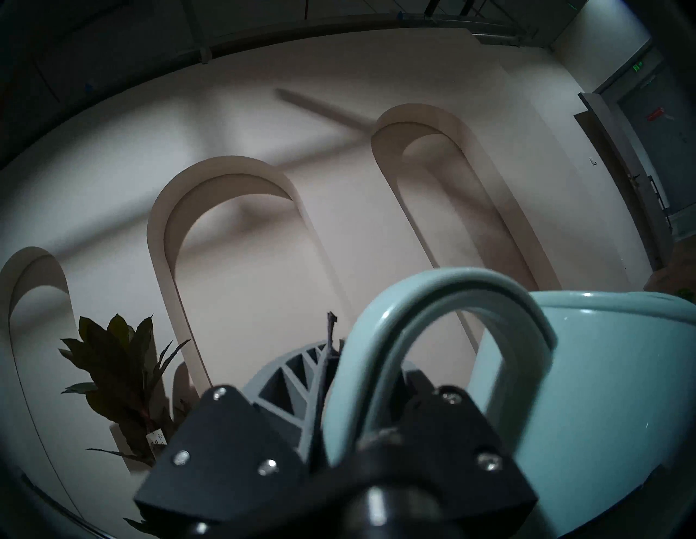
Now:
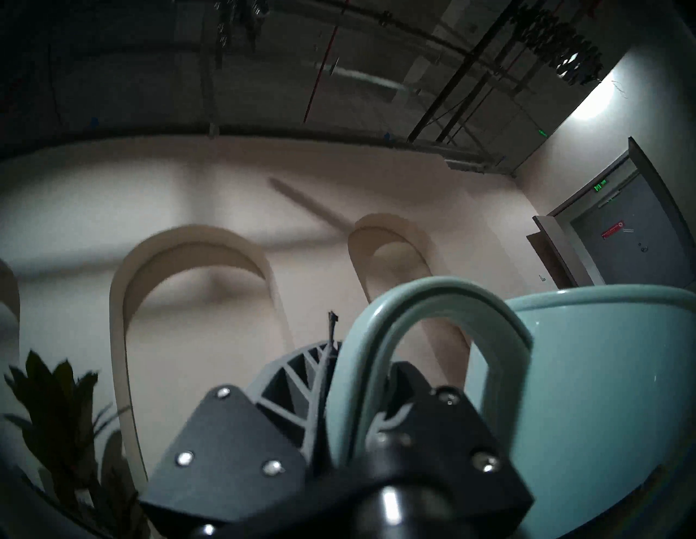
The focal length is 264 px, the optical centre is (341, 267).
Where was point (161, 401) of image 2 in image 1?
[219, 329]
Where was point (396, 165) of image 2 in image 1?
[417, 47]
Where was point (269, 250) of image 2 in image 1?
[289, 169]
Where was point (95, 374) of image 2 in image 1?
[149, 319]
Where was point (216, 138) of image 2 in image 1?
[210, 62]
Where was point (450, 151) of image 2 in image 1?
[478, 25]
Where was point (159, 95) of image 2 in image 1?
[144, 40]
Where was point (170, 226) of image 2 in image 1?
[187, 166]
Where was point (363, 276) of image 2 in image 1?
[394, 180]
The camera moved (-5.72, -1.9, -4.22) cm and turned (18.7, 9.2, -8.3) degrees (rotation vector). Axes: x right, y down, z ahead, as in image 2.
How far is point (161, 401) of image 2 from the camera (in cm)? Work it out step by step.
Match in image 1: (219, 329)
Lens distortion: too large to triangulate
Estimated depth ≈ 110.1 cm
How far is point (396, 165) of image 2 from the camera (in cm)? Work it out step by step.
Match in image 1: (417, 47)
Lens distortion: too large to triangulate
Estimated depth ≈ 240.0 cm
